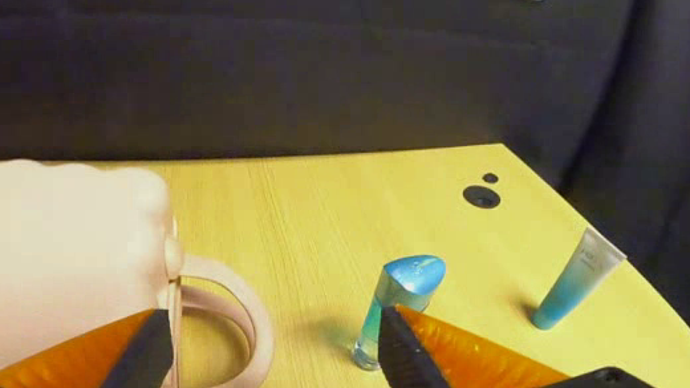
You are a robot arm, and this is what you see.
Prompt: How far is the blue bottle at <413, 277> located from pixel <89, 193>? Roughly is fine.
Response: It comes to 0.24 m.

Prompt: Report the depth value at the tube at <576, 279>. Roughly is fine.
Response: Approximately 0.34 m.

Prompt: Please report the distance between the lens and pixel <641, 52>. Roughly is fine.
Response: Pixel <641, 52> sits about 0.61 m away.

